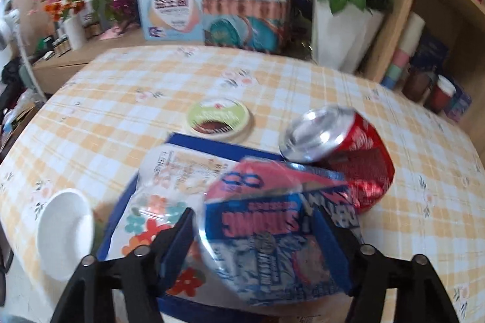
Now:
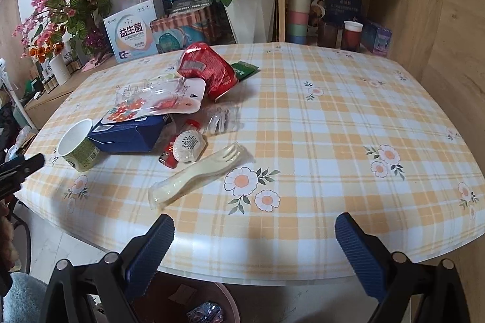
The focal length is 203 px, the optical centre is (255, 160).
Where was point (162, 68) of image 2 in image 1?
[215, 77]
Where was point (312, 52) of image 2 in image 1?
[410, 113]
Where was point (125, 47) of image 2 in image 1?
[158, 22]
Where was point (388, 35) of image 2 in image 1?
[468, 102]
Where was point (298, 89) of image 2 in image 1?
[416, 194]
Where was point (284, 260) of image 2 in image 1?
out of view
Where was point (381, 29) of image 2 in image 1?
[464, 94]
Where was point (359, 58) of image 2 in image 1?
[446, 131]
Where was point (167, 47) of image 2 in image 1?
[220, 39]
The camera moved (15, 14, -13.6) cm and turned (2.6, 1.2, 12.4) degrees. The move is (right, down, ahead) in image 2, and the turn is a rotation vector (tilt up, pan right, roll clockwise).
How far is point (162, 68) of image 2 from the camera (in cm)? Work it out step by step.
In image 1: (215, 77)
Lens distortion: too large to triangulate
Estimated depth: about 47.0 cm
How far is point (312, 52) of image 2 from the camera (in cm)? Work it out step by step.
In image 1: (410, 113)
Lens distortion: too large to triangulate
Estimated depth: about 49.1 cm
